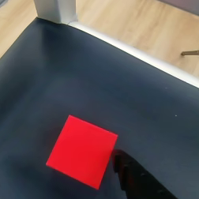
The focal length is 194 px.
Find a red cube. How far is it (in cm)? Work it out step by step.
Position in the image: (81, 151)
Endpoints: (71, 177), (94, 125)
Size in the image = √((94 - 71)² + (177 - 125)²) = 57 px
Real size ≈ 3.2 cm
Distance = focal length · real size / size in the image = 194 · 3.2 / 57 = 10.9 cm
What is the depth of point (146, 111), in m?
0.141
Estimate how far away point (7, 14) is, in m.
1.226
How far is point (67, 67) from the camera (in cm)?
15.6
